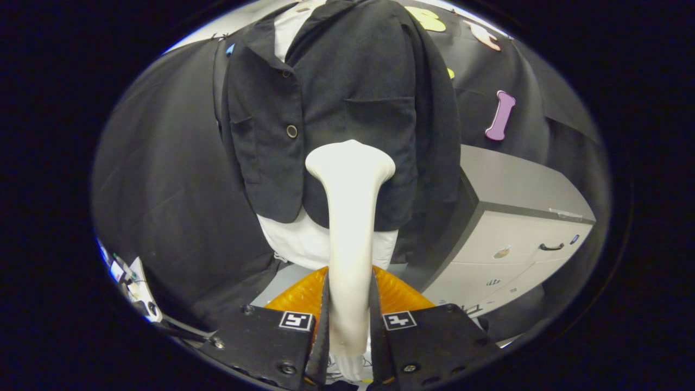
camera range to the black jacket located at (x=347, y=108) = 21.0 cm.
viewer distance to the spot at (x=227, y=214) = 80.9 cm.
depth to the garment steamer located at (x=350, y=217) = 13.4 cm.
depth of the spot at (x=491, y=208) = 18.9 cm.
depth reading for the spot at (x=486, y=137) = 54.7 cm.
distance between the garment steamer located at (x=350, y=217) and the spot at (x=499, y=196) = 22.2 cm.
the spot at (x=466, y=88) compared to the spot at (x=239, y=264), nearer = The spot at (x=466, y=88).
the spot at (x=398, y=116) depth (from camera) = 20.5 cm.
